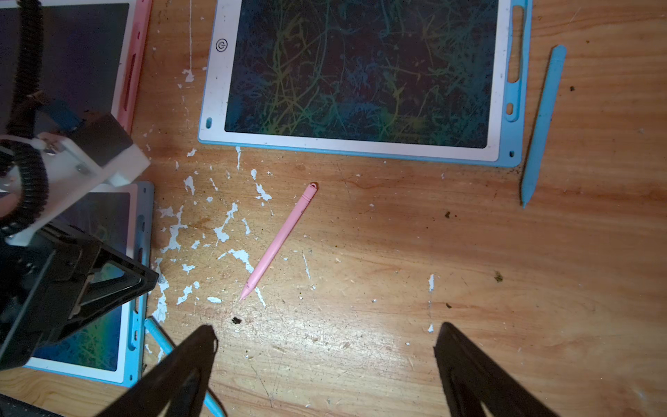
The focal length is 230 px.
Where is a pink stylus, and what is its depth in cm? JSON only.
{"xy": [311, 188], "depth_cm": 20.8}
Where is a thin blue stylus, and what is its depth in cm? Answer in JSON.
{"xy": [154, 329], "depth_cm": 22.9}
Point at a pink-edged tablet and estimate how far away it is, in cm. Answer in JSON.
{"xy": [93, 31], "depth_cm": 27.2}
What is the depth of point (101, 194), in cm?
25.4
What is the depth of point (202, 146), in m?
0.237
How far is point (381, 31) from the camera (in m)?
0.208
